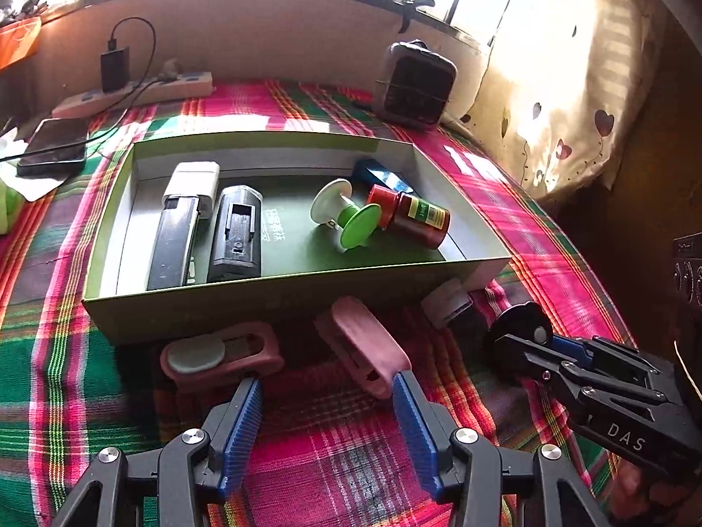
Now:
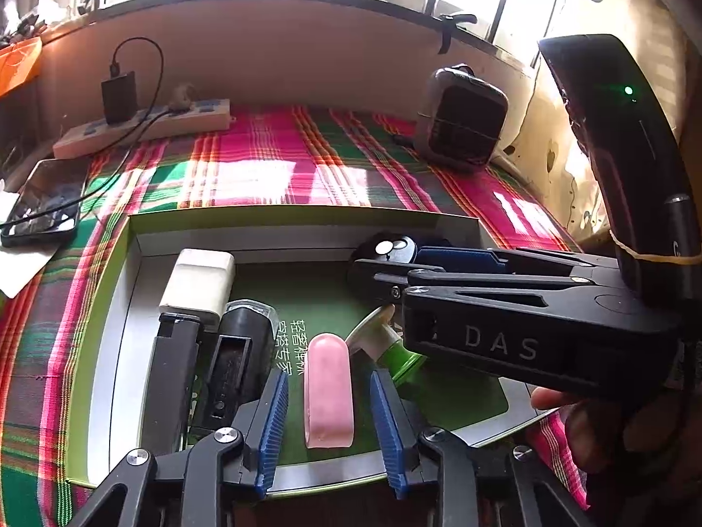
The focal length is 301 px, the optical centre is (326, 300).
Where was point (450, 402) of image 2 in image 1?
[398, 264]
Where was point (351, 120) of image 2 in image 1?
[318, 90]
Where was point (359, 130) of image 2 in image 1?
[324, 97]
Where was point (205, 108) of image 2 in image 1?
[191, 78]
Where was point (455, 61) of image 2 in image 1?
[412, 38]
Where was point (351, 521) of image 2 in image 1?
[319, 341]
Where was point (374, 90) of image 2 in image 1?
[339, 66]
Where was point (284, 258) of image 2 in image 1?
[261, 170]
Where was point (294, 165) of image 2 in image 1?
[268, 118]
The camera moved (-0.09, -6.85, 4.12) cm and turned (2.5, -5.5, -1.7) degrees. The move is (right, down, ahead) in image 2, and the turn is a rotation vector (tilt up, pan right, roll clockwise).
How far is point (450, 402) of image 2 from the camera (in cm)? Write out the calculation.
Match in image 1: (398, 264)
Lens distortion: too large to triangulate
Estimated depth ≈ 14.5 cm
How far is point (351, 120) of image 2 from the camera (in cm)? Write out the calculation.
Match in image 1: (318, 90)
Lens distortion: too large to triangulate
Estimated depth ≈ 40.8 cm
